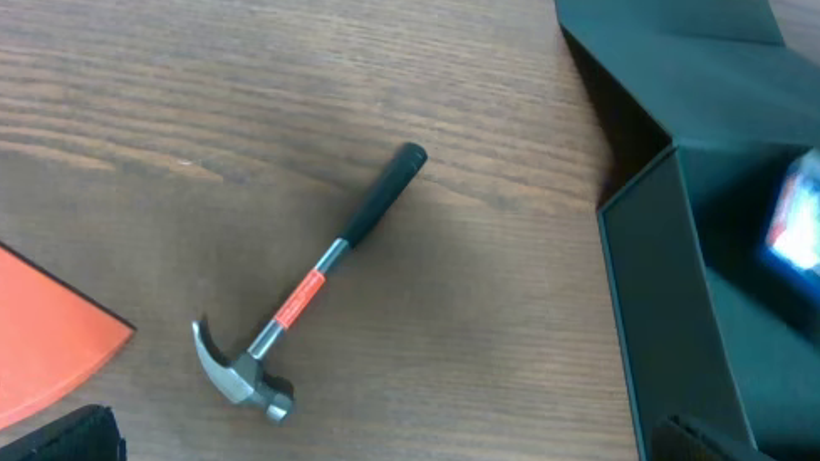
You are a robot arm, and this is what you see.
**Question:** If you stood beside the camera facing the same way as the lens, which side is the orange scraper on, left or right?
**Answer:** left

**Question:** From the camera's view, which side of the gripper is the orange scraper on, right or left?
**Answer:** left

